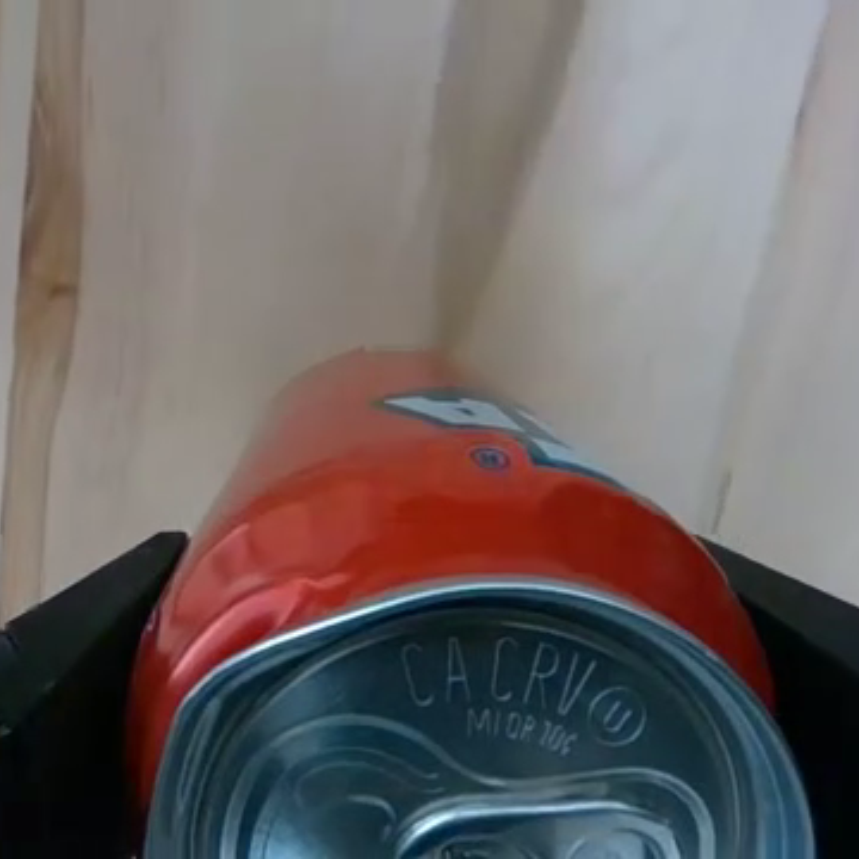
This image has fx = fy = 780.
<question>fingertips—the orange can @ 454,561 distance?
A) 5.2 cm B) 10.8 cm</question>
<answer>A) 5.2 cm</answer>
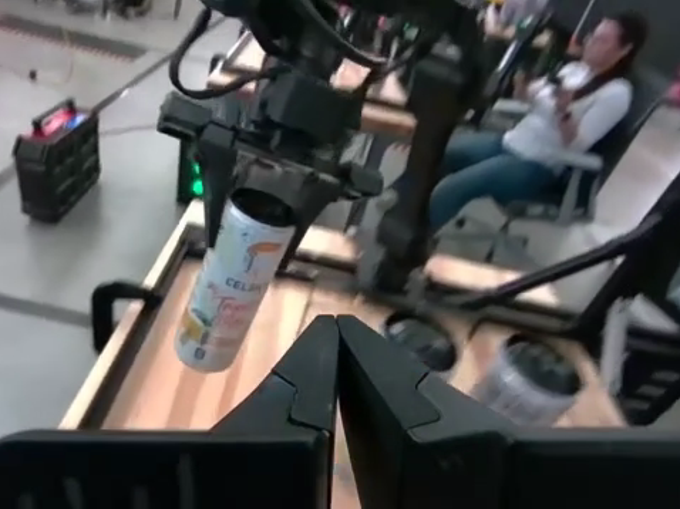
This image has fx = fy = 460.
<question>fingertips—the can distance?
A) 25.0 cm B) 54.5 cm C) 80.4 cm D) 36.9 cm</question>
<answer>A) 25.0 cm</answer>
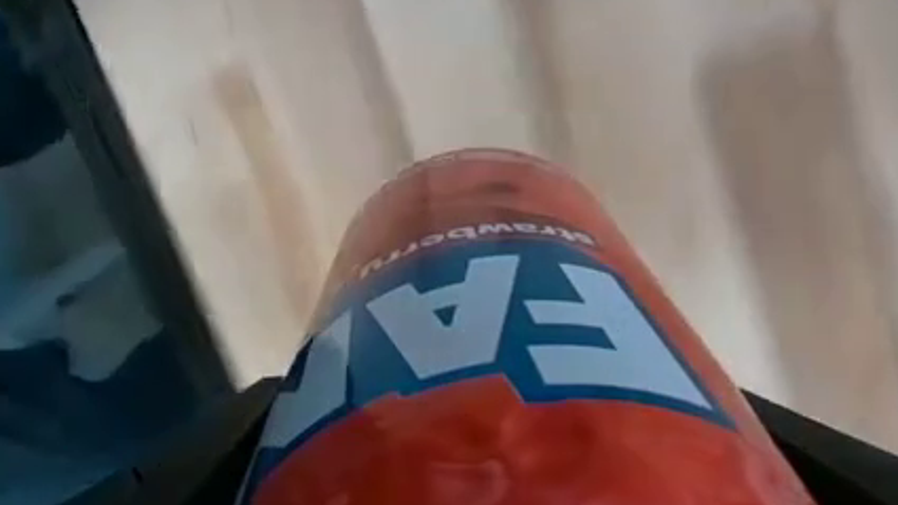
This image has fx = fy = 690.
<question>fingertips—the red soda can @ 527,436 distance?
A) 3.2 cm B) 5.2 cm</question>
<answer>B) 5.2 cm</answer>
